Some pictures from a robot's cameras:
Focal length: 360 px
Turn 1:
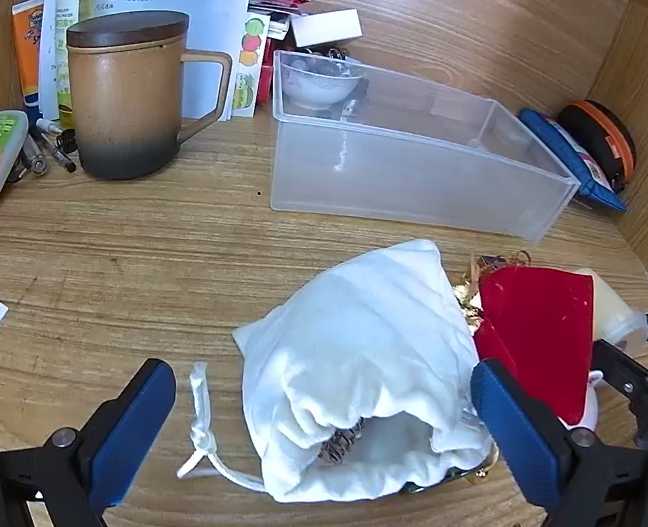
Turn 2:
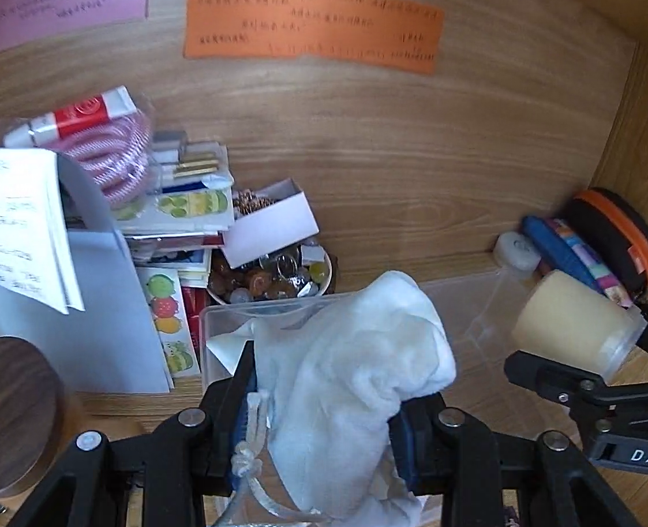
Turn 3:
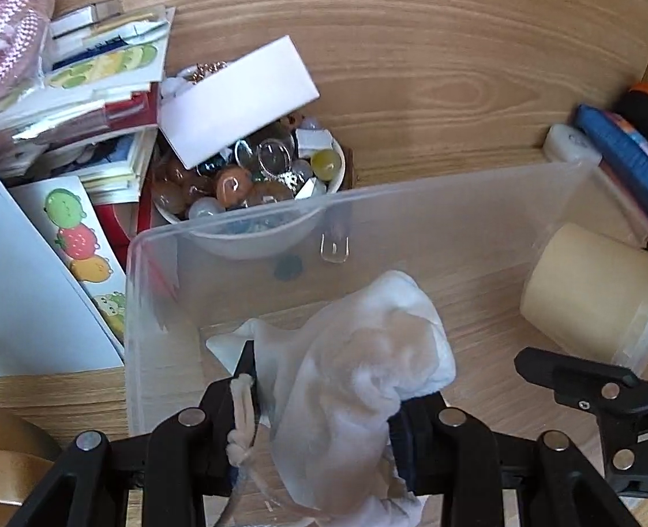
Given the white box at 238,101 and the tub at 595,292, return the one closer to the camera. The tub is nearer the lens.
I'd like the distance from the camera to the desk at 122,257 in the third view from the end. It's 18.5 centimeters away.
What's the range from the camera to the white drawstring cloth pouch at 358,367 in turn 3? Roughly 8.4 centimeters from the viewpoint.
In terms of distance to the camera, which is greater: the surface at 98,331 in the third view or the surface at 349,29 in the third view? Looks like the surface at 349,29 in the third view.
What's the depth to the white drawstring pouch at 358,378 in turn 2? Around 8.0 centimeters.
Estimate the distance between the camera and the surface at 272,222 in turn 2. About 24.9 centimeters.
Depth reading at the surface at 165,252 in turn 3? 13.2 centimeters from the camera.
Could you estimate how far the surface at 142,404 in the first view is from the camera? Close to 8.2 centimeters.
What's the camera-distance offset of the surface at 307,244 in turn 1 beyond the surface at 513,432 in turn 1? 15.2 centimeters.
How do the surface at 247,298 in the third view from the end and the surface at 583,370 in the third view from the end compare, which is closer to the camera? The surface at 583,370 in the third view from the end, by the look of it.
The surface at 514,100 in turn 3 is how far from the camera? I'd estimate 26.3 centimeters.
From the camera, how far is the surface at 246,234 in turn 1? The surface at 246,234 in turn 1 sits about 22.1 centimeters away.
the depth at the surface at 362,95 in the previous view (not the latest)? Estimated at 27.4 centimeters.
